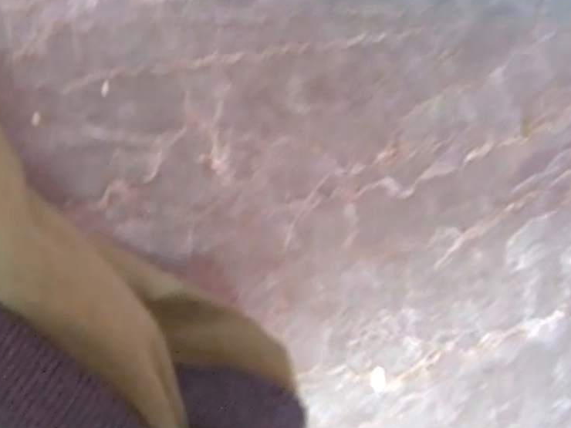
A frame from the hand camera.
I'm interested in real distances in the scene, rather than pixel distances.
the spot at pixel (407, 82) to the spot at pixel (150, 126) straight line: 85 mm.
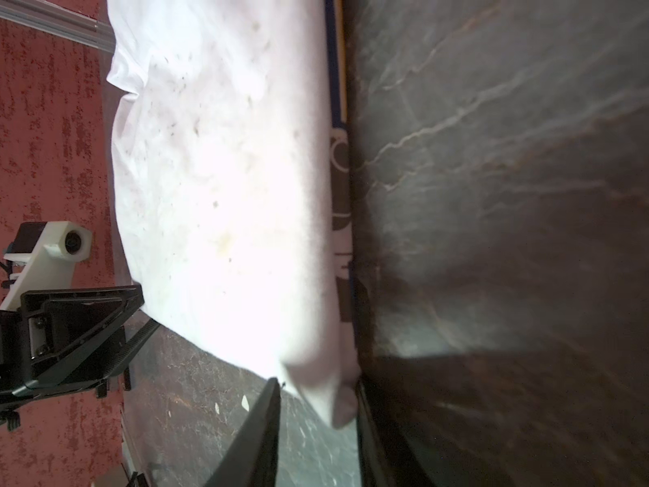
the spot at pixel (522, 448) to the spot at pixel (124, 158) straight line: 266 mm.
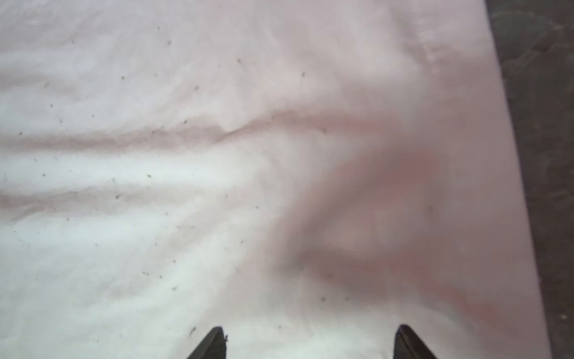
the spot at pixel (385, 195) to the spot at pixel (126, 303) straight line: 151 mm.
